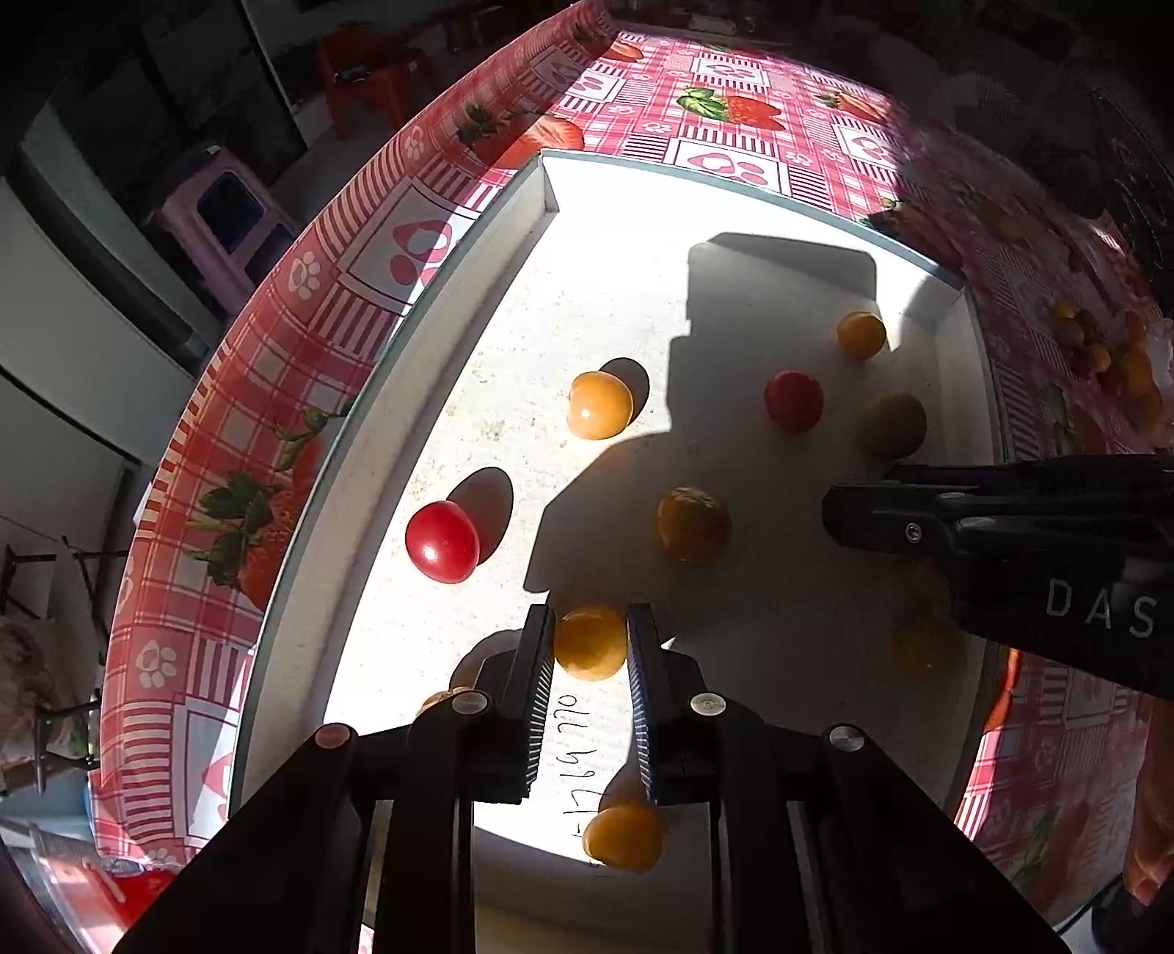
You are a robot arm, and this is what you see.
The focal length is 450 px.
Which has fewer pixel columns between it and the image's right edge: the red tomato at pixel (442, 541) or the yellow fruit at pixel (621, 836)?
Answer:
the yellow fruit
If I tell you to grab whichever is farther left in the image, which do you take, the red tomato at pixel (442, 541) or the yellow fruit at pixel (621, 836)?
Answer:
the red tomato
